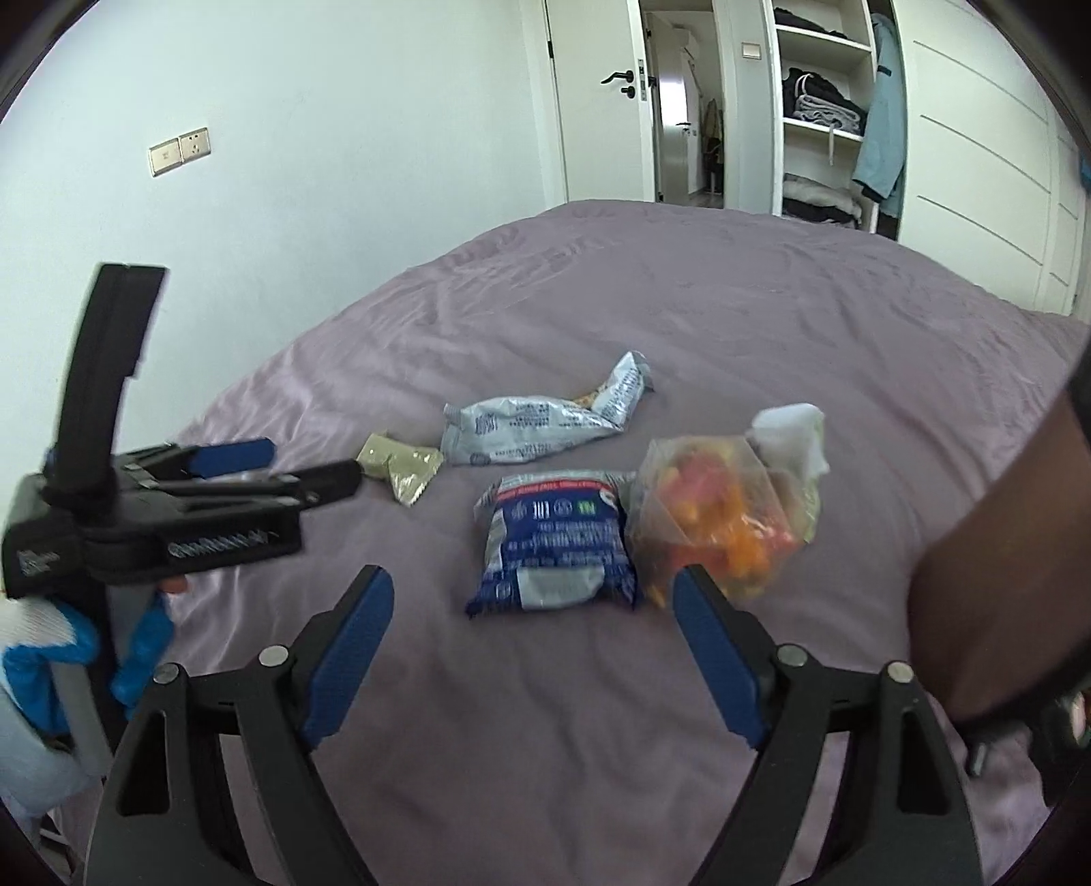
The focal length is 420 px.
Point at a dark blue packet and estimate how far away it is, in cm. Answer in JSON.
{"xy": [556, 546], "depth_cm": 17.1}
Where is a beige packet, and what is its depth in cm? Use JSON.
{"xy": [403, 467], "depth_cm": 23.9}
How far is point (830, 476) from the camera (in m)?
0.21
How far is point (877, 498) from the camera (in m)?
0.19
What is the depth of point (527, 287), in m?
0.46
